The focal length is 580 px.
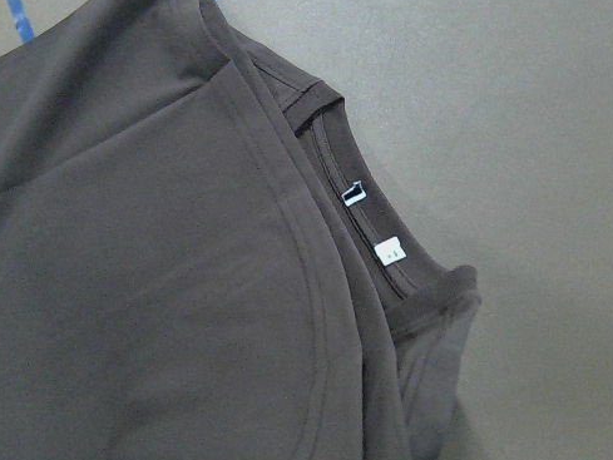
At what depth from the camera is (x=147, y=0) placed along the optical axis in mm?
406

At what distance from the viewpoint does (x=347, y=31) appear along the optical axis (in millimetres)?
377

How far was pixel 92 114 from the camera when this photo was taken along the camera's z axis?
0.39 m

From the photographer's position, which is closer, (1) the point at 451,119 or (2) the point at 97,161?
(1) the point at 451,119

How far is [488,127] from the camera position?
0.34 metres

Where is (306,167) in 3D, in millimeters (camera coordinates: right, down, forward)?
(0, -37, 348)

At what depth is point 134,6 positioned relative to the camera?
0.41 m

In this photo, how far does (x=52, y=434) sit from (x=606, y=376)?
0.979ft

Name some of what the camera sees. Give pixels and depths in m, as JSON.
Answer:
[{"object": "ribbed collar", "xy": [390, 273], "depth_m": 0.321}]

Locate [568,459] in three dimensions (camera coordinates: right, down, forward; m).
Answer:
(0.130, 0.114, 0.285)

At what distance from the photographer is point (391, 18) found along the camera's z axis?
0.38 metres

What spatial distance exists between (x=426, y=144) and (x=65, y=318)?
9.43 inches

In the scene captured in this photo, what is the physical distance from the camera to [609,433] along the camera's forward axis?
0.938 feet

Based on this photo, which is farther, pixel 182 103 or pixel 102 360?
pixel 182 103

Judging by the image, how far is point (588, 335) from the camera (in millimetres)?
301

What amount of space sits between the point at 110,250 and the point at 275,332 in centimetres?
11.8

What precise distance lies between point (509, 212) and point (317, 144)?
0.12 metres

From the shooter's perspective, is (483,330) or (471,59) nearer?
(483,330)
